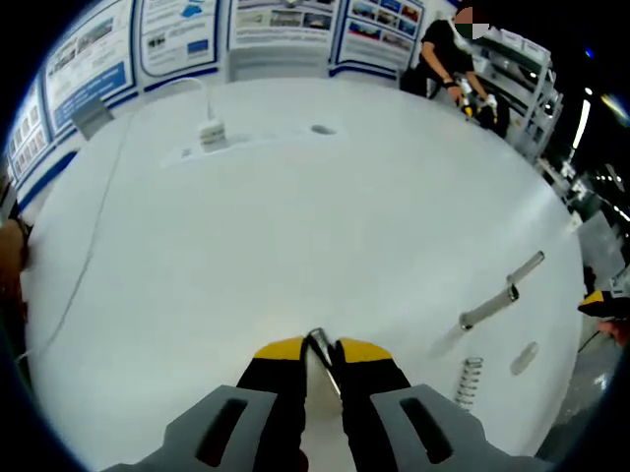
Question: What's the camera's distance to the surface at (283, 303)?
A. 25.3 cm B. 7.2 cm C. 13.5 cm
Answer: C

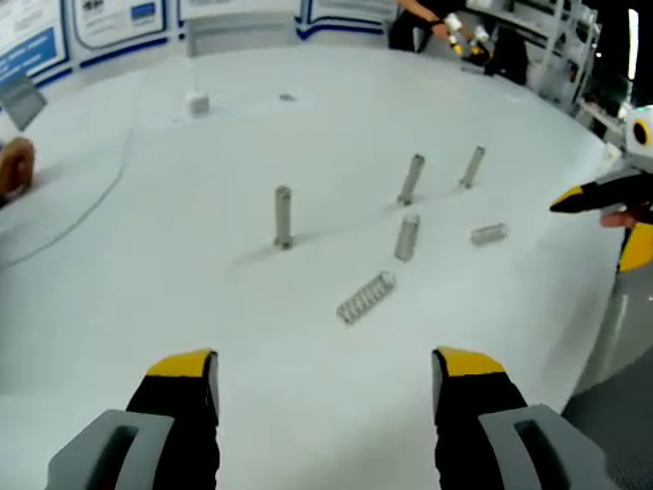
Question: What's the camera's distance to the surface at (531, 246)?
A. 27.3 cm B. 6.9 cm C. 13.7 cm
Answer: A

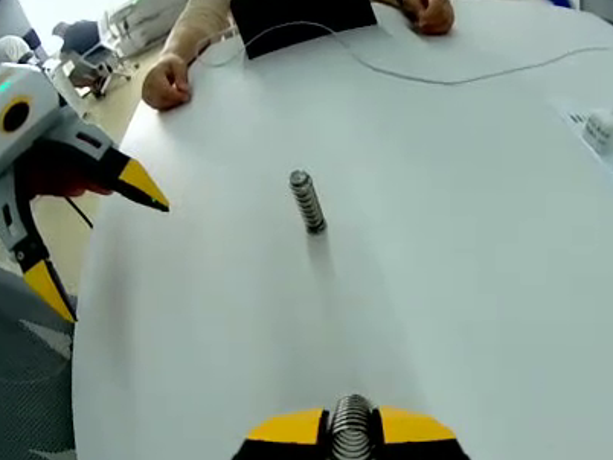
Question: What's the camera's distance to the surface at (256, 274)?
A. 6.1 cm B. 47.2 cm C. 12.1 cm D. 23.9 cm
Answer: D

